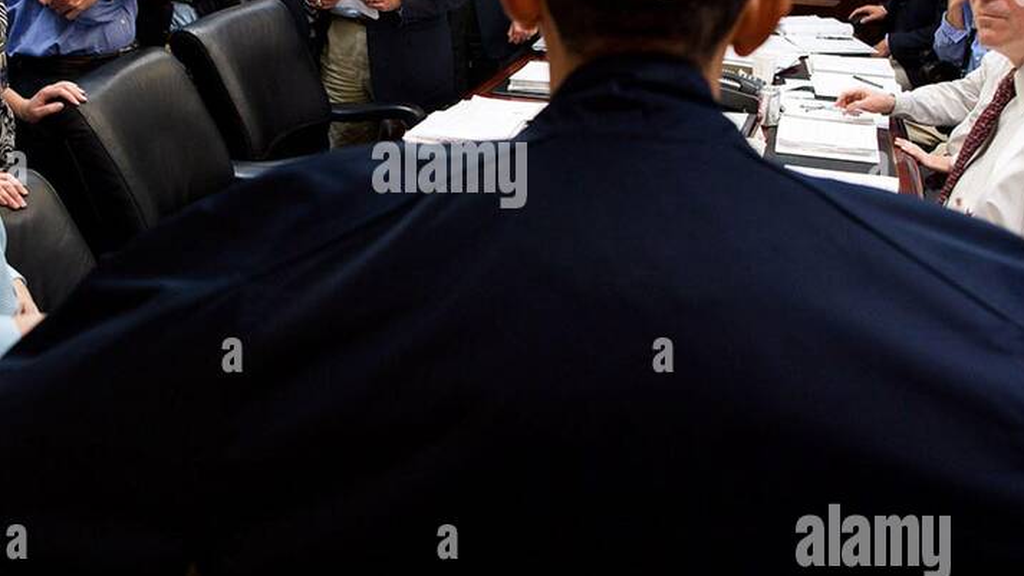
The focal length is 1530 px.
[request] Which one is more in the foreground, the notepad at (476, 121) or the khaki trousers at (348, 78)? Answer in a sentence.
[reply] Comparing the notepad at (476, 121) and the khaki trousers at (348, 78), the smaller distance from the camera belongs to the notepad.
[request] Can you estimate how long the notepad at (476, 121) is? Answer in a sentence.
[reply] Along its longest axis, the notepad at (476, 121) measures 1.0 feet.
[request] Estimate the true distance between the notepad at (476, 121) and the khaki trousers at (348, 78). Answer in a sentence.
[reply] A straight line from the notepad at (476, 121) to the khaki trousers at (348, 78) would be 2.9 feet long.
